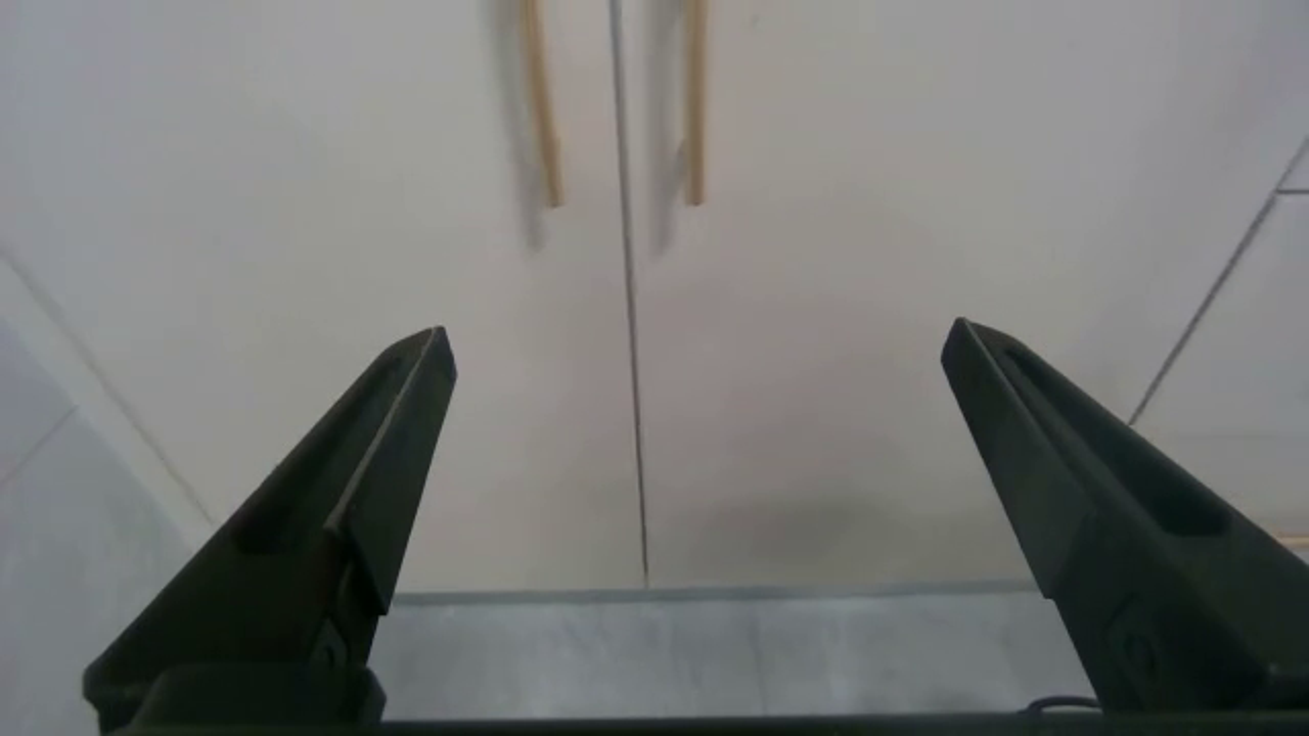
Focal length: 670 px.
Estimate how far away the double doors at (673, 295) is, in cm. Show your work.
Actual size ≈ 78.3 cm
Opposite edges: (46, 295), (1203, 295)
Size in the image = 1203 - 46 = 1157 px
Distance from the camera = focal length × actual size / size in the image = 670 × 78.3 / 1157 = 45.3 cm
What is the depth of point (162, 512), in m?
0.609
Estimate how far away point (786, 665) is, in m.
0.769
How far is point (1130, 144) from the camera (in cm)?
37.5
